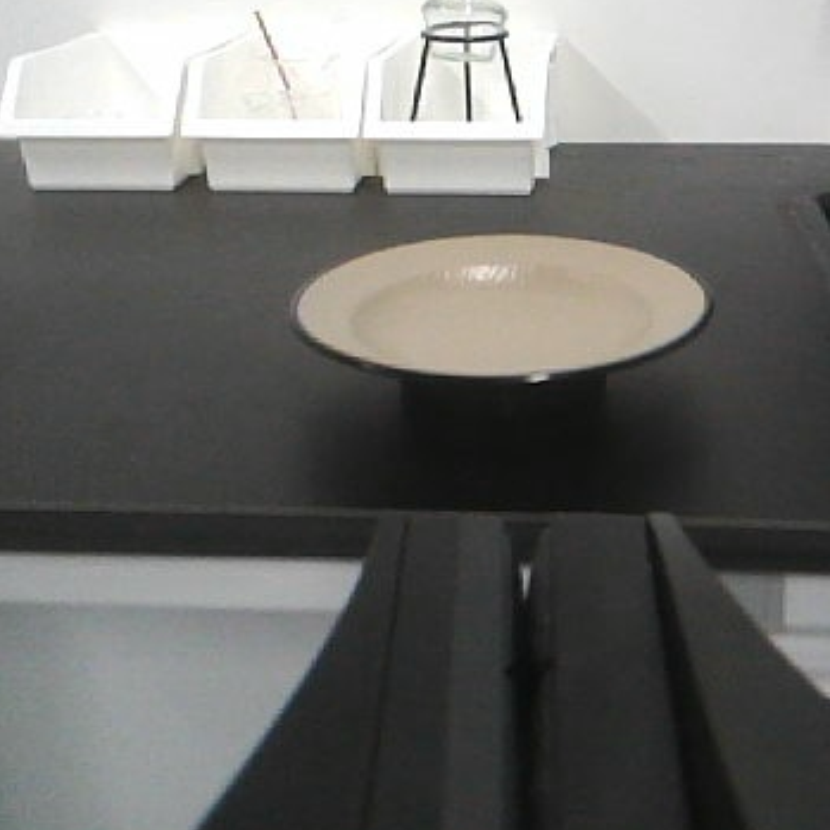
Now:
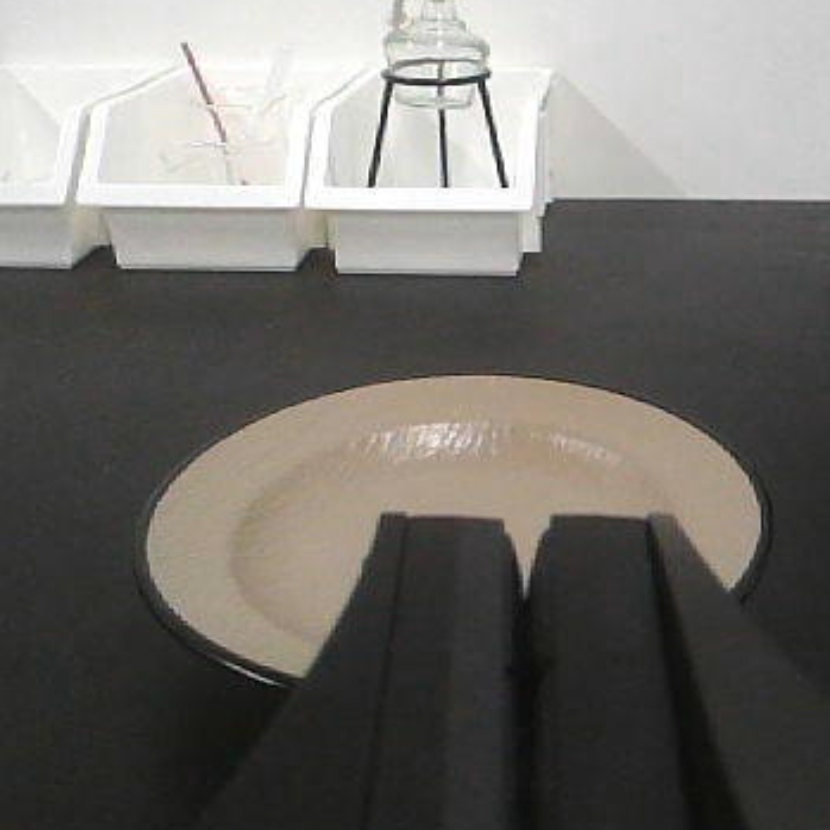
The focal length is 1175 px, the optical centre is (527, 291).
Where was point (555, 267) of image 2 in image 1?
[560, 190]
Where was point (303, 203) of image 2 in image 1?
[361, 134]
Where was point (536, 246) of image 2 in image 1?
[546, 172]
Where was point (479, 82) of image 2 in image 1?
[499, 40]
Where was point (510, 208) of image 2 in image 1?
[525, 137]
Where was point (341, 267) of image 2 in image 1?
[390, 188]
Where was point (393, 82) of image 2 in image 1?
[430, 39]
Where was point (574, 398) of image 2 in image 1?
[579, 248]
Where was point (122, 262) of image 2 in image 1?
[214, 185]
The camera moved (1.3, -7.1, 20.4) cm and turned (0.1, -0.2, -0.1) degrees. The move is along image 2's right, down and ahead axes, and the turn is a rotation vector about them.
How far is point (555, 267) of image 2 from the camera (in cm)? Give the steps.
Same point in image 1: (560, 190)
Lens distortion: small
With the camera's turn undone = (560, 190) rotated by (-0.1, 0.2, 0.1) degrees = (564, 192)
Parallax in y = 192 - 267 = -75 px
Pixels from centre = 192 - 291 = -99 px
Depth = (focal length * move down - pixels from centre * move ahead) / parallax = (1175 * (-7.1) - (-99) * 20.4) / (-75) = (-8342.5 - (-2019.6)) / (-75) = -6322.9 / (-75) = 84.3 cm
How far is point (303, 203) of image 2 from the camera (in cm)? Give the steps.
Same point in image 1: (361, 134)
Lens distortion: small
With the camera's turn undone = (361, 134) rotated by (-0.1, 0.2, 0.1) degrees = (365, 136)
Parallax in y = 136 - 203 = -67 px
Pixels from centre = 136 - 291 = -155 px
Depth = (focal length * move down - pixels from centre * move ahead) / parallax = (1175 * (-7.1) - (-155) * 20.4) / (-67) = (-8342.5 - (-3162)) / (-67) = -5180.5 / (-67) = 77.3 cm
